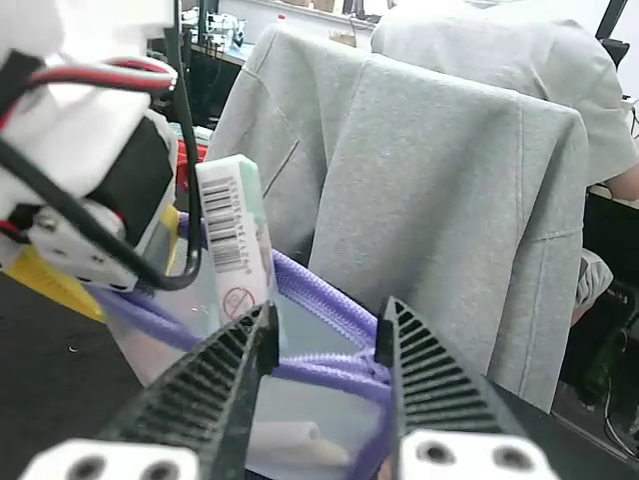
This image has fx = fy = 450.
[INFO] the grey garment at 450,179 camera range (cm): 53
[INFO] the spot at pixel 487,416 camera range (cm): 9
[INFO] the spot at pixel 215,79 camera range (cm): 194
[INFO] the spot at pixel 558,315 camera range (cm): 52
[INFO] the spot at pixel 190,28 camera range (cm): 185
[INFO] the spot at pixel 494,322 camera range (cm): 52
